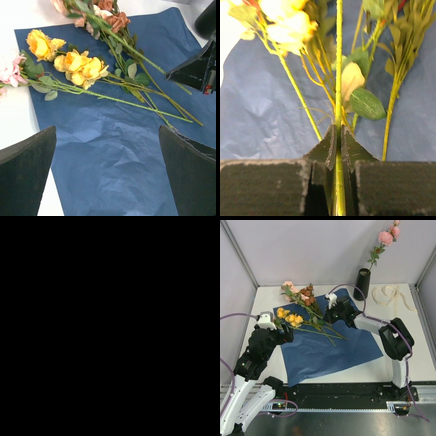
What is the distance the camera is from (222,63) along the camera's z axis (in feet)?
1.170

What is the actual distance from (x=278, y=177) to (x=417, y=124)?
0.208m

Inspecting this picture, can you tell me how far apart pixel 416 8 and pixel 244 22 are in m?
0.260

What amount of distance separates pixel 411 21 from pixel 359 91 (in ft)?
0.330

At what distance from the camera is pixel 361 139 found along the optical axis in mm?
229

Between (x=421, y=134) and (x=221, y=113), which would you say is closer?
(x=421, y=134)

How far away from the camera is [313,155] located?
84 millimetres

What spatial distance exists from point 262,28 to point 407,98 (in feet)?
0.807

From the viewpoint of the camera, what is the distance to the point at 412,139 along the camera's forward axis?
0.205m

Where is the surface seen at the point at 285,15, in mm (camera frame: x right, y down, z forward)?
(-55, -118, 229)

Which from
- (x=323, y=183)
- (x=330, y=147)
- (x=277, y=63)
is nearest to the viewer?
(x=323, y=183)

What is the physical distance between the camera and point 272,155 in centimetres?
27.4

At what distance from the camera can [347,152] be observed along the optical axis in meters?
0.087

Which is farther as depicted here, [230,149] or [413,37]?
[230,149]

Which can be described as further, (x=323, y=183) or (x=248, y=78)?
(x=248, y=78)

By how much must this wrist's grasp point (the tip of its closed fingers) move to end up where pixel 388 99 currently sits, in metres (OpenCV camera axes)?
(0.068, -0.029, 0.073)

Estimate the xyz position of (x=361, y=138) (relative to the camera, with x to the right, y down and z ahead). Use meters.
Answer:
(0.044, 0.040, 0.229)

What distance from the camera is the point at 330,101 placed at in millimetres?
254

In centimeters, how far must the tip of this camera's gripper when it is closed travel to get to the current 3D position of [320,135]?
10.5

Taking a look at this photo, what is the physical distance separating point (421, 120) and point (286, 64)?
216mm

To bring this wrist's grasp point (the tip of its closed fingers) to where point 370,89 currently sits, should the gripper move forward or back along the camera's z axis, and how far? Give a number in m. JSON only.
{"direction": "forward", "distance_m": 0.083}

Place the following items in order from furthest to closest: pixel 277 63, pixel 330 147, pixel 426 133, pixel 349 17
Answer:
pixel 277 63, pixel 349 17, pixel 426 133, pixel 330 147

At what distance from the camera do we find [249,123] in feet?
0.984

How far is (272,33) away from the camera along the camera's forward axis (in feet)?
0.747

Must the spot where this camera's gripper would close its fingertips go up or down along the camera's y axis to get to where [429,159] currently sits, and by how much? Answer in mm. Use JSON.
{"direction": "down", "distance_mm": 42}

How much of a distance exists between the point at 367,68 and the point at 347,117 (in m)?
0.070

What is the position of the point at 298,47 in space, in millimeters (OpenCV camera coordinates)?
(-37, -77, 226)
